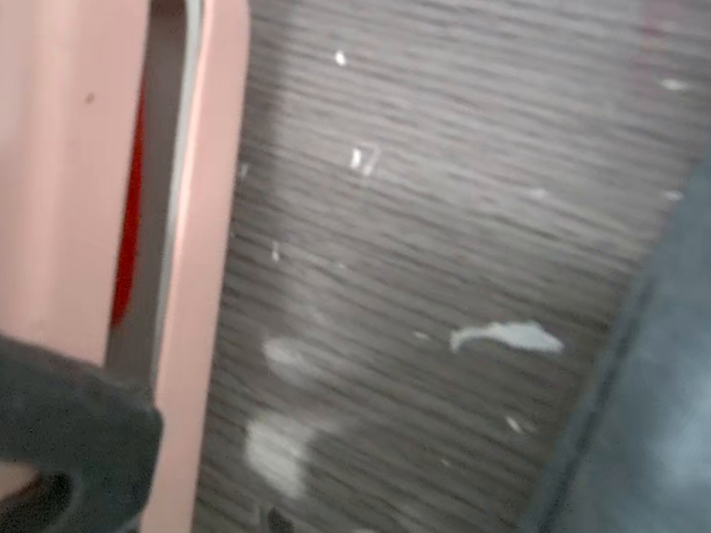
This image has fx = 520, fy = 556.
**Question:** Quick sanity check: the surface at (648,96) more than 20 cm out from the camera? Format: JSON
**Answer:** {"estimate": false}

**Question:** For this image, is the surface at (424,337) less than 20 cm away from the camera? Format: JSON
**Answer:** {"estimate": true}

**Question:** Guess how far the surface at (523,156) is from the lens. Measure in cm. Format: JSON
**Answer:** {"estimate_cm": 9.1}

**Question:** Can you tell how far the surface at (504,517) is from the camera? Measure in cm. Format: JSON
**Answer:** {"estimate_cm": 10.2}

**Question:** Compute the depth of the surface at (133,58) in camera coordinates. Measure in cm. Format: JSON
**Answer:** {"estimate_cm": 6.4}

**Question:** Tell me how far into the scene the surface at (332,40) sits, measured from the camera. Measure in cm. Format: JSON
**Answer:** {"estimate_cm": 9.1}

